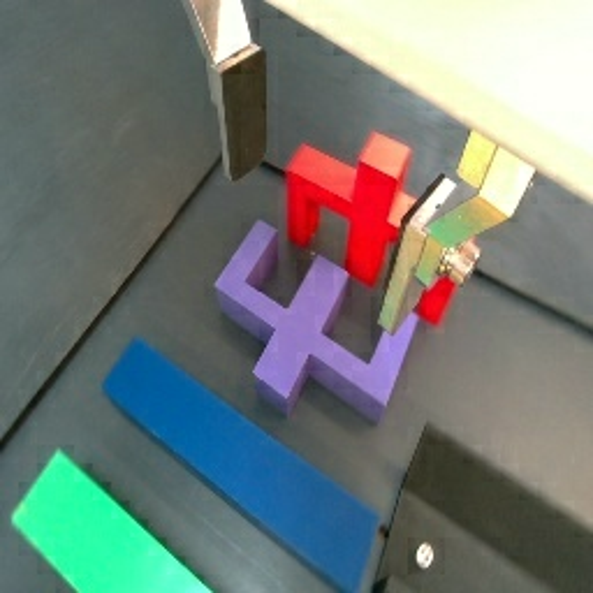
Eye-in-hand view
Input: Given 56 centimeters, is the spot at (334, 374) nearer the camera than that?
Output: Yes
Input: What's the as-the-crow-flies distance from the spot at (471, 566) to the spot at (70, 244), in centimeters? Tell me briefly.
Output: Estimated: 35.6 centimeters.
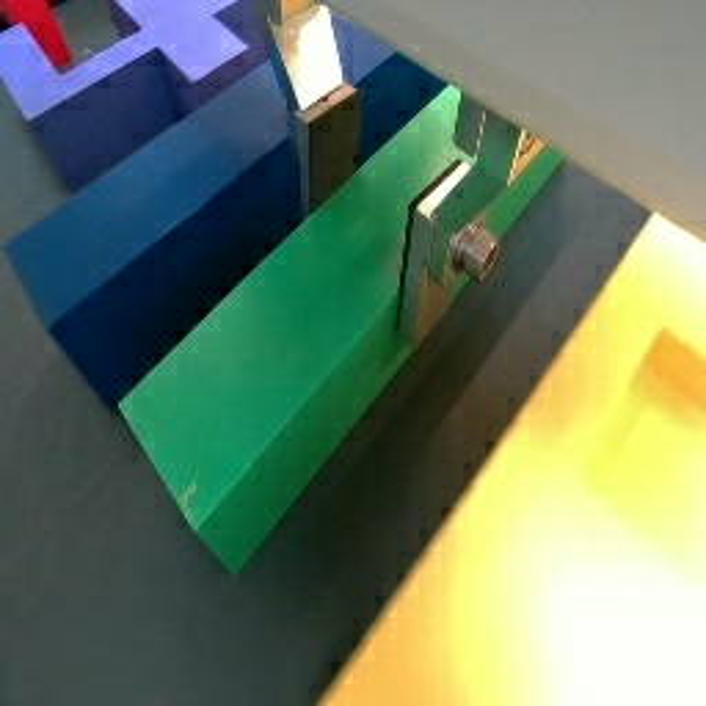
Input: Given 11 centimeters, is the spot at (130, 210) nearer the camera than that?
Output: No
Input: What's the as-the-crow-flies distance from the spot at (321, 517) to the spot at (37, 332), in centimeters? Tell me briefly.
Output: Estimated: 13.0 centimeters.
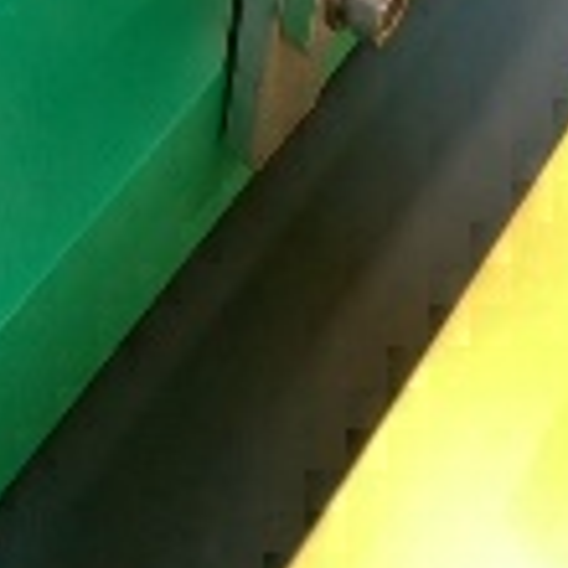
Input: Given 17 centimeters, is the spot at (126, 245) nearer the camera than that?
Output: Yes
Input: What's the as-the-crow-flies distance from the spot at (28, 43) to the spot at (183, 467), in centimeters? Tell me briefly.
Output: Estimated: 6.2 centimeters.
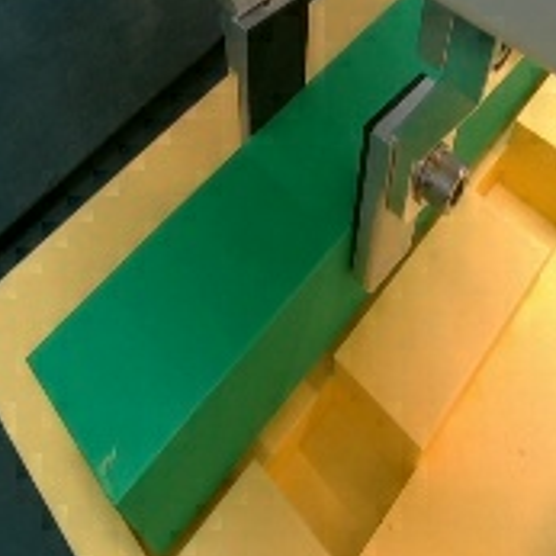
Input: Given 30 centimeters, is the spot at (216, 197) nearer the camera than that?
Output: Yes
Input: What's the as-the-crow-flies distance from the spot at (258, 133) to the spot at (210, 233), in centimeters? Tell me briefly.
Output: Estimated: 2.8 centimeters.
